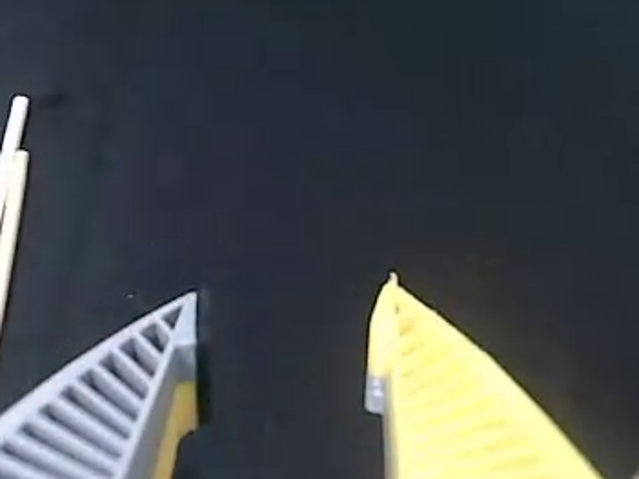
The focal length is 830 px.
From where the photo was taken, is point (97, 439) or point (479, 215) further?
point (479, 215)

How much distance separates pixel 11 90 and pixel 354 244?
0.17 m

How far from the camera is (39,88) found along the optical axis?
14.20 inches

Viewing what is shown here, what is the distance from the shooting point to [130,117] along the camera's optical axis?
35.9 cm

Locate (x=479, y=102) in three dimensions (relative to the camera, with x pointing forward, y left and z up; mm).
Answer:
(386, -74, 63)

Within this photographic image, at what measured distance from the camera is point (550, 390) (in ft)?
1.02

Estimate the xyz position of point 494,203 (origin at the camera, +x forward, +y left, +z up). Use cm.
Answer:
(35.6, -7.3, 1.6)

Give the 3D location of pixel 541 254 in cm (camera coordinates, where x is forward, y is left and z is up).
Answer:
(34.4, -8.9, -0.5)

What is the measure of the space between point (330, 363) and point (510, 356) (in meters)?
0.07

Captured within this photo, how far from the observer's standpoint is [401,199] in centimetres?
35.1

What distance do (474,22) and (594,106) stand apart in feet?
0.23

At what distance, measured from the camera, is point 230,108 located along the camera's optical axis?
1.206 feet

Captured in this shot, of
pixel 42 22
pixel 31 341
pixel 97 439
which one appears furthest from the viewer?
pixel 42 22

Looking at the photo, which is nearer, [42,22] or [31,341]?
[31,341]

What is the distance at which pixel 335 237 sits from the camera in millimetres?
337

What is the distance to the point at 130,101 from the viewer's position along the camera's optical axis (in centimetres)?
36.3

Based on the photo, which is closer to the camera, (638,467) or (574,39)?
(638,467)

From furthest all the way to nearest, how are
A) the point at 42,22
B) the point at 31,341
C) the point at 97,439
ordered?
the point at 42,22, the point at 31,341, the point at 97,439

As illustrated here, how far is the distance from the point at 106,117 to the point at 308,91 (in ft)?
0.30

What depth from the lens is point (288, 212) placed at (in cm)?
34.1

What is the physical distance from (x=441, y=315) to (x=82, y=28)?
0.703 ft

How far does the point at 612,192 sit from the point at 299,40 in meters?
0.16

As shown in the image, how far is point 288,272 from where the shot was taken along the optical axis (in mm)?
326
